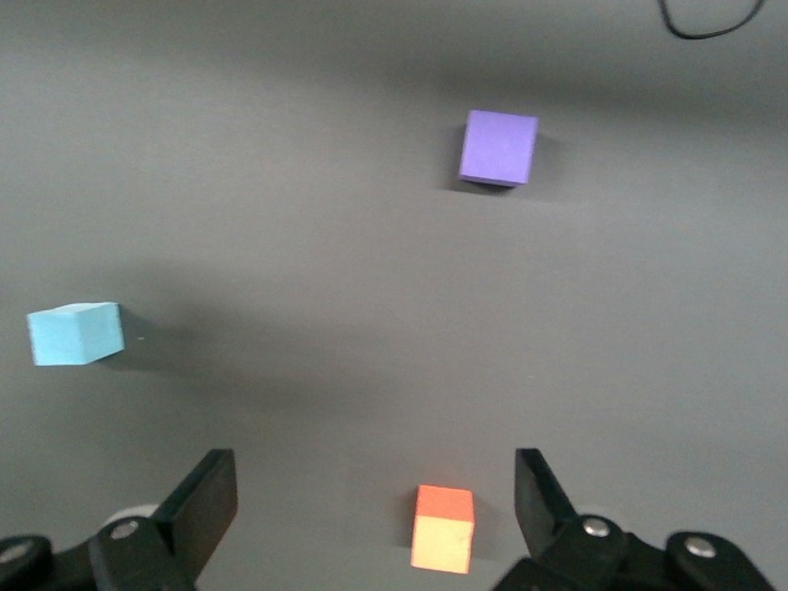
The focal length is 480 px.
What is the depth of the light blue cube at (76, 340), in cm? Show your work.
Real span ~ 6.8 cm
Edge pixels: (71, 305), (81, 364)
Span in the image = sqrt((81 - 71)**2 + (364 - 305)**2) = 60 px
Distance from the camera = focal length * real span / span in the image = 480 * 6.8 / 60 = 54.4 cm
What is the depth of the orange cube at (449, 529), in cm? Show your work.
Real span ~ 6.5 cm
Edge pixels: (412, 525), (473, 532)
Span in the image = sqrt((473 - 412)**2 + (532 - 525)**2) = 61 px
Distance from the camera = focal length * real span / span in the image = 480 * 6.5 / 61 = 51.1 cm
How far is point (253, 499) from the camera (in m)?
0.591
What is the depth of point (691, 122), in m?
0.474
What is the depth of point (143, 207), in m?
0.547
